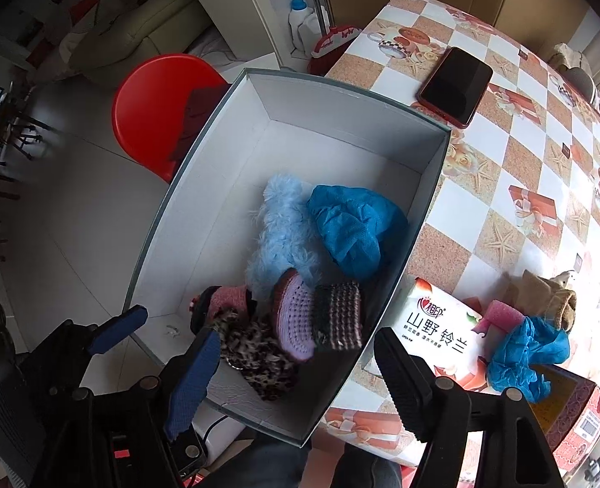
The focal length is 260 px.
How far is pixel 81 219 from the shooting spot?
1.120 meters

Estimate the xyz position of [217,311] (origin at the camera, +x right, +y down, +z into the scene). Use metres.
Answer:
(-0.079, 0.064, 0.234)

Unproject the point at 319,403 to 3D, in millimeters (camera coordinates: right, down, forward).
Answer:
(18, 146, 206)

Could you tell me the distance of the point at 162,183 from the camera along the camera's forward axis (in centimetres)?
100.2

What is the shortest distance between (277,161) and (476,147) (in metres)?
0.251

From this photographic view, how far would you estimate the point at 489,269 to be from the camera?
23.6cm

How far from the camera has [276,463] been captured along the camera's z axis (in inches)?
11.69

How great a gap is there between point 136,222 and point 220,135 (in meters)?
1.027

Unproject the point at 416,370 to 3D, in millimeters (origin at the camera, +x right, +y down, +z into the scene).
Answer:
(41, 44, 77)

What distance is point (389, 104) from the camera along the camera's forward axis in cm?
18.6

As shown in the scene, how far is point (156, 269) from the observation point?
0.230 m

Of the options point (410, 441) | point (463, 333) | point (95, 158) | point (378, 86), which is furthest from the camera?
point (95, 158)

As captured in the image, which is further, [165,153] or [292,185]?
[165,153]

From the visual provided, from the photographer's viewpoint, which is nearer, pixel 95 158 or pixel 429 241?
pixel 429 241

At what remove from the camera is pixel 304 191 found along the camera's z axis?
252 mm

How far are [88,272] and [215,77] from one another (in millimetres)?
1219

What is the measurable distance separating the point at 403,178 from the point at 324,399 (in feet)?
0.778

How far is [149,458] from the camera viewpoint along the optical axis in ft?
0.132

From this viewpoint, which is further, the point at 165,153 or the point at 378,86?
the point at 165,153

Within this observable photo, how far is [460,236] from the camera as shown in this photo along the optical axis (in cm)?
24.9

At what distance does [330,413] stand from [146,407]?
0.245 m

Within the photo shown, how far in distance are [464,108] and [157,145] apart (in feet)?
2.188

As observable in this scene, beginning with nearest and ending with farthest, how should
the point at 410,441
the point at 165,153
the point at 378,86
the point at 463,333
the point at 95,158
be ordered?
1. the point at 463,333
2. the point at 410,441
3. the point at 378,86
4. the point at 165,153
5. the point at 95,158
